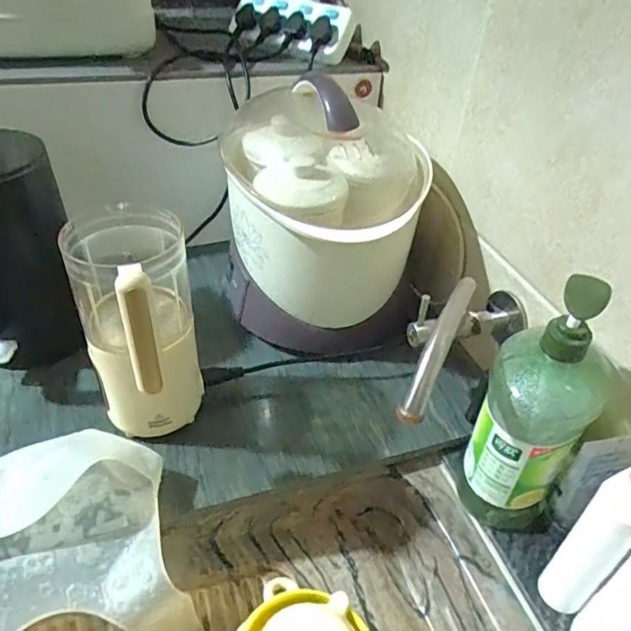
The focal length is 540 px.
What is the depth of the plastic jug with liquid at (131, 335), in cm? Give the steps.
Edges: (112, 206), (173, 432)
Physical size ≈ 23.0 cm
Apparent size = √((173 − 112)² + (432 − 206)²) = 234 px
Depth = focal length × physical size ÷ apparent size = 540 × 23.0 ÷ 234 = 53.1 cm
